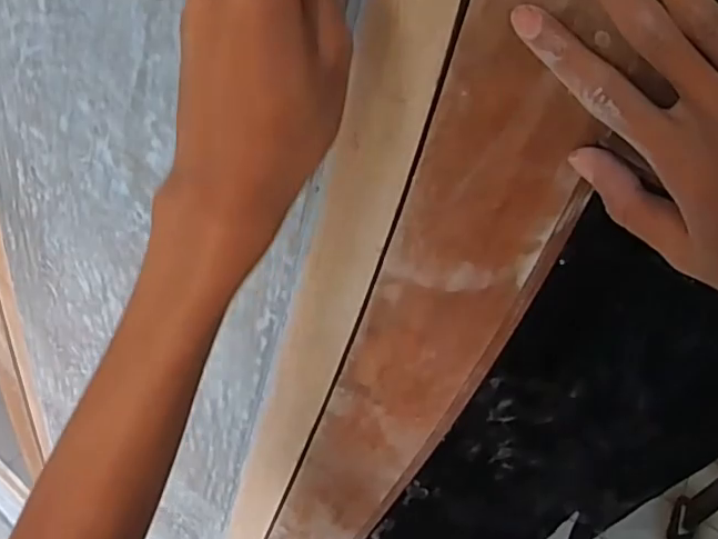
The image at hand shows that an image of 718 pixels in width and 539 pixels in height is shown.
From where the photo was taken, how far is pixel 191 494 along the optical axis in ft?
2.316

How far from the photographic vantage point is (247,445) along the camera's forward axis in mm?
567

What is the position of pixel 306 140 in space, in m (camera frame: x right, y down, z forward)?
(-0.019, -0.047, 0.244)

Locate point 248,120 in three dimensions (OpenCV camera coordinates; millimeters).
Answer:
(-38, -52, 233)

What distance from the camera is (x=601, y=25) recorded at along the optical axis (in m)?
0.233

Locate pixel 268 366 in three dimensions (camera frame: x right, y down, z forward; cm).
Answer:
(-6.2, 6.8, 47.2)

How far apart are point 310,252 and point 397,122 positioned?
0.106 m

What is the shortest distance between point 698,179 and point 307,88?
140mm

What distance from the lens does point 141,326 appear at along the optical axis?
26.4cm

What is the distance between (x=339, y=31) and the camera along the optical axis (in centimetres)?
24.0

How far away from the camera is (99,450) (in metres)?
0.269

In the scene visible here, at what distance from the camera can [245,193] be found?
24.6cm

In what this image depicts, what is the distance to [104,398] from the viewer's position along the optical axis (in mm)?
273

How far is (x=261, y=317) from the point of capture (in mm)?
442
